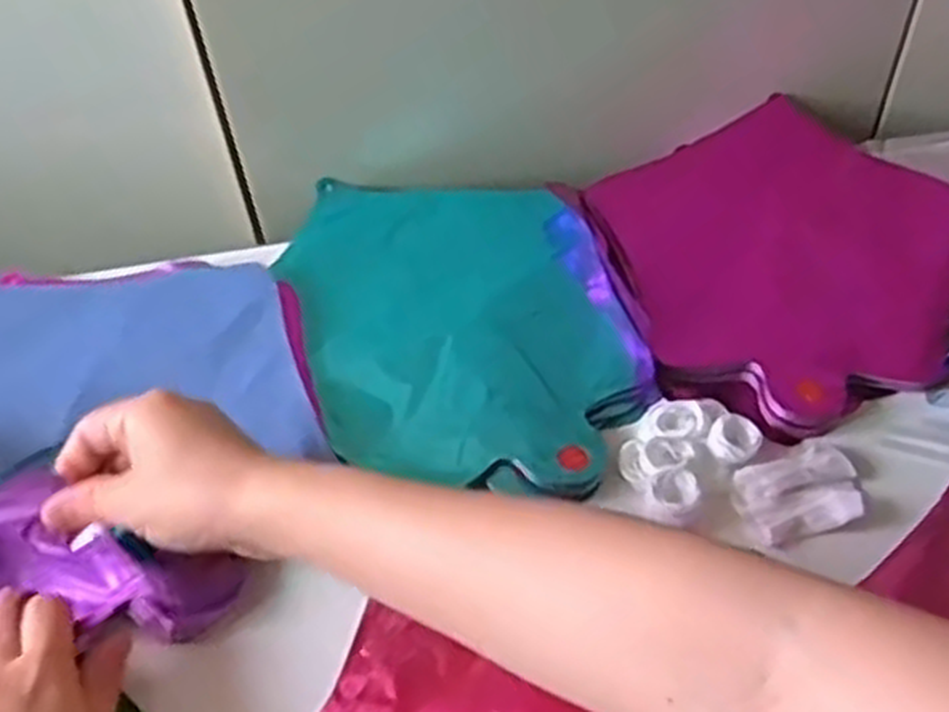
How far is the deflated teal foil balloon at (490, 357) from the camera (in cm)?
56.5
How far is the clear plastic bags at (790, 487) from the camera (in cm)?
50.6
